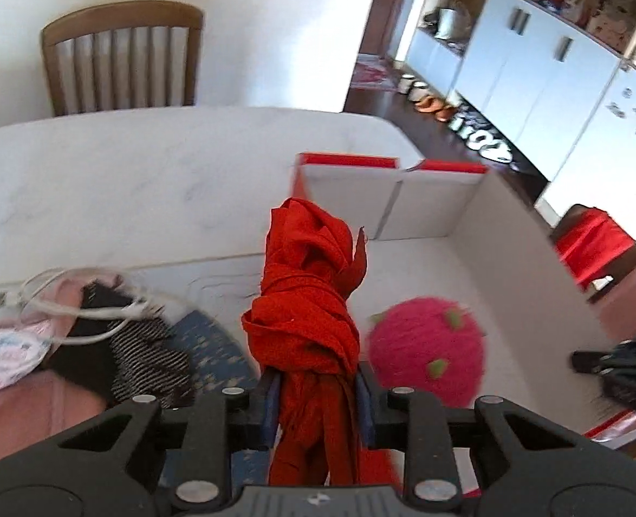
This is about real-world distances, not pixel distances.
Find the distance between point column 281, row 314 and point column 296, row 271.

0.025 meters

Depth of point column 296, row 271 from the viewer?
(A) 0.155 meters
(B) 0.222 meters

A

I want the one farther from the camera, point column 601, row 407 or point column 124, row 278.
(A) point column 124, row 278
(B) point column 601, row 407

A

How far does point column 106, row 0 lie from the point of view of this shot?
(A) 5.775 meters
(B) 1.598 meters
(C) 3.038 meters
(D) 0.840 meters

D

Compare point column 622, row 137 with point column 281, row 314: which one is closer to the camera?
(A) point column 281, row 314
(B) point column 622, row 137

A

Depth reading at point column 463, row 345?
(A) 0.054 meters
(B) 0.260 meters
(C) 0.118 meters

B

